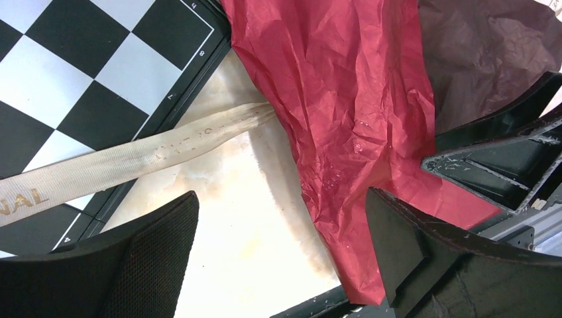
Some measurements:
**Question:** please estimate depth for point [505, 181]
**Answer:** Looking through the camera, point [505, 181] is about 9.1in away.

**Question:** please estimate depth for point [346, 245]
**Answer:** Looking through the camera, point [346, 245] is about 9.5in away.

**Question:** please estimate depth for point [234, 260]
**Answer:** Looking through the camera, point [234, 260] is about 9.8in away.

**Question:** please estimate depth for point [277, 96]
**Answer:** Looking through the camera, point [277, 96] is about 8.2in away.

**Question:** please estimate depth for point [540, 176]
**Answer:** Looking through the camera, point [540, 176] is about 8.2in away.

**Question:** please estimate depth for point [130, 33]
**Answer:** Looking through the camera, point [130, 33] is about 6.6in away.

